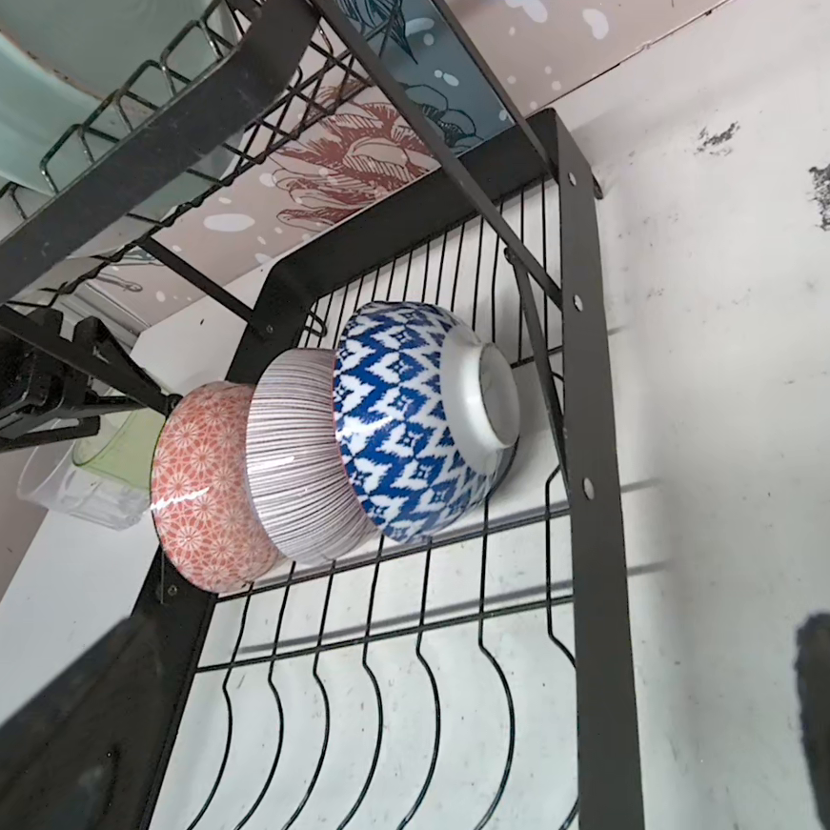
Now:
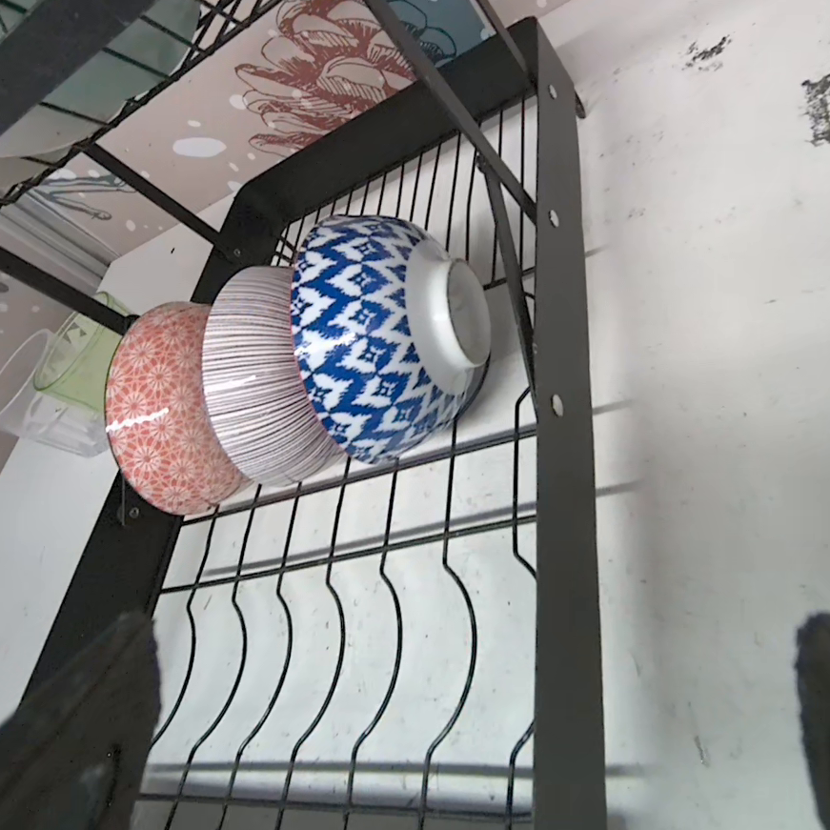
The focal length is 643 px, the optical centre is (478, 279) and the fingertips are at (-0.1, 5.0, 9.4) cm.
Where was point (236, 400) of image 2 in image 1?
[278, 481]
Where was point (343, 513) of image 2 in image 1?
[378, 590]
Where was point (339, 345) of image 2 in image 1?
[379, 430]
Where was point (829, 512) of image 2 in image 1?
out of view
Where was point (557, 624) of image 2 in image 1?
[594, 705]
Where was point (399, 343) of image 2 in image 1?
[435, 427]
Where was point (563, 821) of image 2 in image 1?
out of view
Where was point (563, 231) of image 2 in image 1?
[587, 314]
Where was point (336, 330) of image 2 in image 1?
[376, 416]
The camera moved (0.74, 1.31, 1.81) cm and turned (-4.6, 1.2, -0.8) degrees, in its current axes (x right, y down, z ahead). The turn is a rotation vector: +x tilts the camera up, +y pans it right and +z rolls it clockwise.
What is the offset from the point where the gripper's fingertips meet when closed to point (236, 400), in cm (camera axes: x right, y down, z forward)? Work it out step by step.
Match in image 1: (278, 481)
Lens distortion: small
Without the rotation = (278, 481) rotated by (4.6, -1.2, 0.8) degrees = (265, 424)
Shift in x = 265 - 236 = 29 px
Pixels from centre = 265 - 478 = -213 px
Depth = (focal length · move right - pixels from centre · move ahead) / shift = (643 · 0.74 - (-213) · 1.81) / 29 = (475.82 - (-385.53)) / 29 = 861.35 / 29 = 29.7 cm
Right of the camera ≈ -11.2 cm
Down from the camera ≈ 5.3 cm
From the fingertips = (right, down, depth) - fingertips = (-11.2, 5.3, 29.7) - (-0.1, 5.0, 9.4) = (-11.1, 0.3, 20.3) cm
Between the fingers? no
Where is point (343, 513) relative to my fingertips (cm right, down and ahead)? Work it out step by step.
Match in image 1: (378, 590)
Lens distortion: small
Without the rotation = (378, 590) rotated by (4.6, -1.2, 0.8) degrees = (364, 528)
Shift in x = 364 - 343 = 21 px
Pixels from centre = 364 - 478 = -114 px
Depth = (focal length · move right - pixels from centre · move ahead) / shift = (643 · 0.74 - (-114) · 1.81) / 21 = (475.82 - (-206.34)) / 21 = 682.16 / 21 = 32.5 cm
Right of the camera ≈ -6.8 cm
Down from the camera ≈ 11.1 cm
From the fingertips = (right, down, depth) - fingertips = (-6.8, 11.1, 32.5) - (-0.1, 5.0, 9.4) = (-6.7, 6.1, 23.1) cm
Between the fingers? no
